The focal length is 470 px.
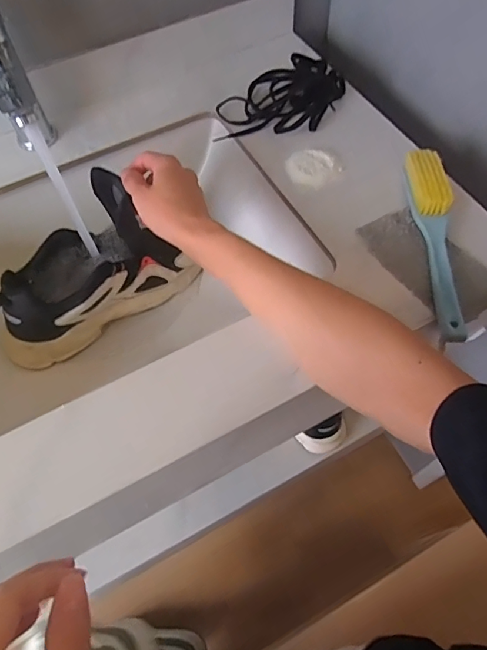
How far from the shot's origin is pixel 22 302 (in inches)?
20.16

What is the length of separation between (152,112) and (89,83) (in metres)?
0.084

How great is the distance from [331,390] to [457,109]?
428 mm

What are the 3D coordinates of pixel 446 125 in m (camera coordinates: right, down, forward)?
(0.268, -0.263, 0.621)

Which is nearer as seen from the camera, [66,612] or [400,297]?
[66,612]

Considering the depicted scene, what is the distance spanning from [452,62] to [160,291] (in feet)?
1.496

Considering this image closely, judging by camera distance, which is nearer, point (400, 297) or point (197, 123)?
point (400, 297)

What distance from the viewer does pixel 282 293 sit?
41.3 cm

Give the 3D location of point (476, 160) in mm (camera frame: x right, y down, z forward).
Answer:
(299, -211, 603)

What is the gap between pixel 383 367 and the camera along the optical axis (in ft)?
1.205

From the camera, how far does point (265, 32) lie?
23.62 inches

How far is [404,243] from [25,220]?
49.1 centimetres

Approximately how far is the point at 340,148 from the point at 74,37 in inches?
14.81

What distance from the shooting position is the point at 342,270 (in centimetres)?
49.5

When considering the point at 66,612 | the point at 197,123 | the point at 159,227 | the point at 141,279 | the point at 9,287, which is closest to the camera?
the point at 66,612

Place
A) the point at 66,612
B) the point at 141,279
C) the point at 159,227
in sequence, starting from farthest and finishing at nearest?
the point at 141,279 > the point at 159,227 > the point at 66,612

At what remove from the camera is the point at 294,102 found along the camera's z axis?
609mm

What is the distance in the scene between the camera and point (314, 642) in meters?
0.602

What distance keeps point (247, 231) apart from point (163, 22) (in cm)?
28.7

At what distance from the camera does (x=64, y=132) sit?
60.7 centimetres

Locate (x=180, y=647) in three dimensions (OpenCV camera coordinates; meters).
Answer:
(-0.122, 0.621, 0.905)

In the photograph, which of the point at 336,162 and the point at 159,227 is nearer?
the point at 159,227

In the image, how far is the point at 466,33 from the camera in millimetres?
536
